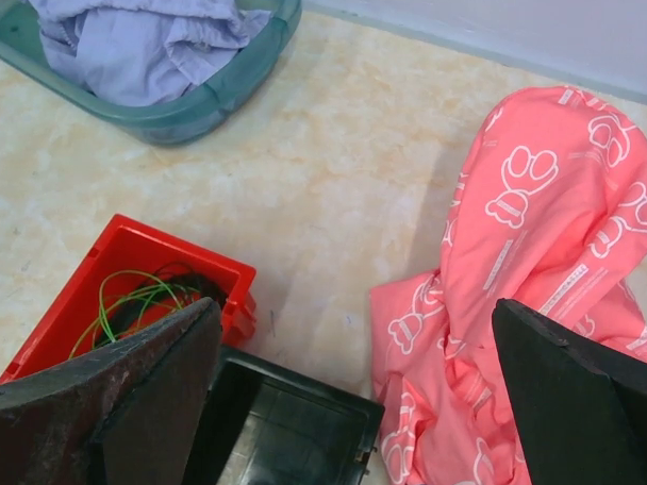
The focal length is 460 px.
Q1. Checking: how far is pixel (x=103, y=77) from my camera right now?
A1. 47.0 cm

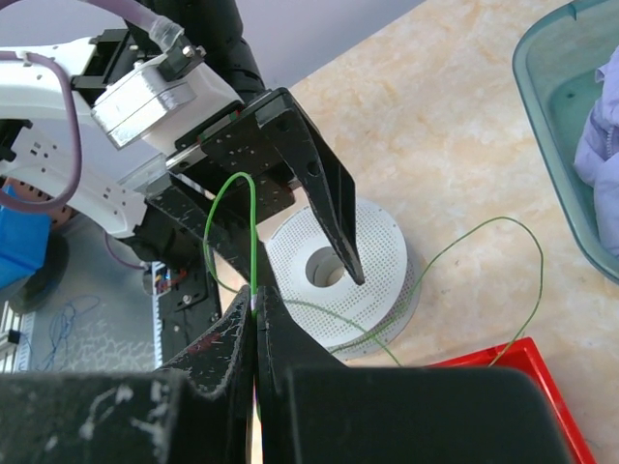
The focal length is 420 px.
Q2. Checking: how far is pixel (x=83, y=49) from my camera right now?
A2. 32.0 cm

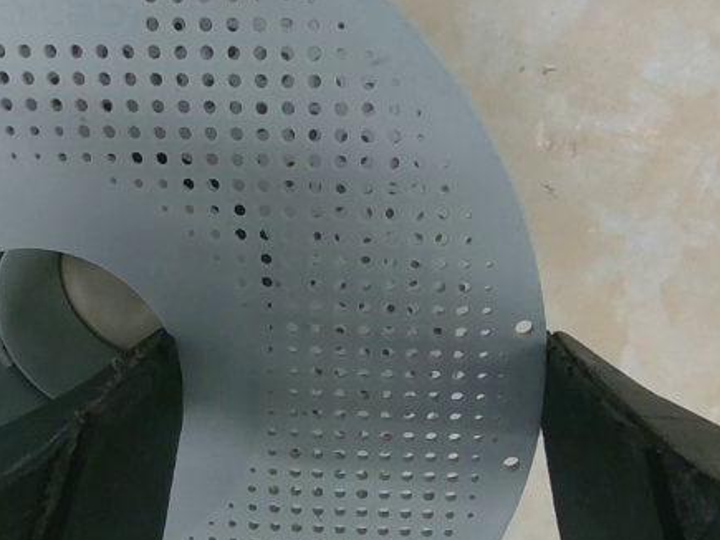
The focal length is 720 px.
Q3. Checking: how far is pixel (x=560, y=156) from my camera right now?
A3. 18.8 cm

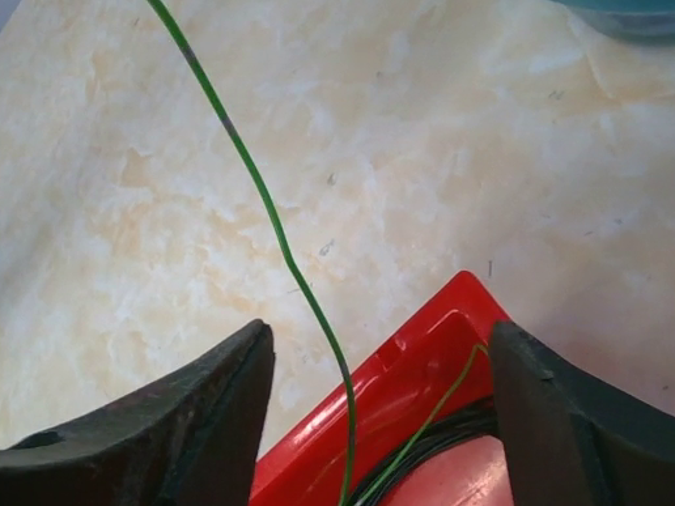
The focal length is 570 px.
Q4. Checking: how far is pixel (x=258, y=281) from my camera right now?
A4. 32.2 cm

